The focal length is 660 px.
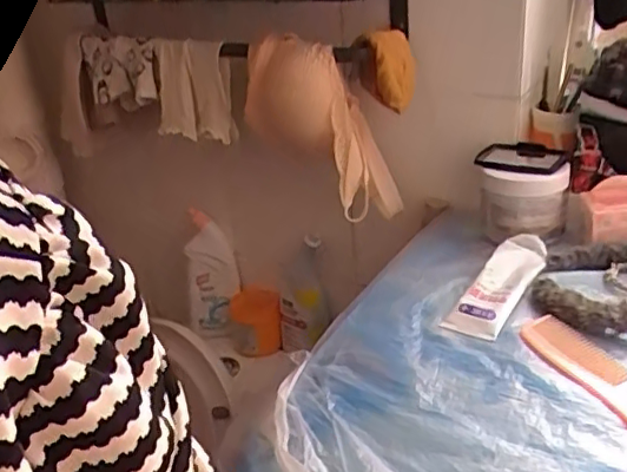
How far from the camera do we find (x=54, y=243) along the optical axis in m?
0.218

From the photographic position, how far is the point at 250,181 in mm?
1033

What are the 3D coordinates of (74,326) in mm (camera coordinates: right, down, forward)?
(-78, 30, 218)

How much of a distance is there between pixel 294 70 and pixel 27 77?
0.584 m

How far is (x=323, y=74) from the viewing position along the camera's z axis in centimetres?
82.6

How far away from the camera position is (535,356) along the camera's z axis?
0.607 m

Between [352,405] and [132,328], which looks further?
[352,405]

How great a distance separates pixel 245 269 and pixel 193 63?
39.2 centimetres

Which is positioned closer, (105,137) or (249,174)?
(249,174)

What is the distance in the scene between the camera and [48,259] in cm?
21.3

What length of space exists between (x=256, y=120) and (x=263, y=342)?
1.499 feet

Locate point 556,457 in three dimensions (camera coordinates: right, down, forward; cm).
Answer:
(19.2, 17.4, 52.3)

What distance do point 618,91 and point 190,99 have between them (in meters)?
0.586

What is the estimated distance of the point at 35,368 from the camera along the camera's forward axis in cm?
20.6

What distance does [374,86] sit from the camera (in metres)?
0.853

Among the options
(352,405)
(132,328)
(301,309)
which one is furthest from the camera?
(301,309)

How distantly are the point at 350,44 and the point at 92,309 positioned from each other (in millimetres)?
683

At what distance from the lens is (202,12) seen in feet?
3.217

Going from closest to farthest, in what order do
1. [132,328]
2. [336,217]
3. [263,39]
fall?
[132,328] < [263,39] < [336,217]

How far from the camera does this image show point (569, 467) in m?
0.513

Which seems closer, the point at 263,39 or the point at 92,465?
the point at 92,465

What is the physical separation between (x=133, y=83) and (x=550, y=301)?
71.2cm

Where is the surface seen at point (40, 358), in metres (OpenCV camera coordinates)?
(-0.085, 0.038, 0.207)
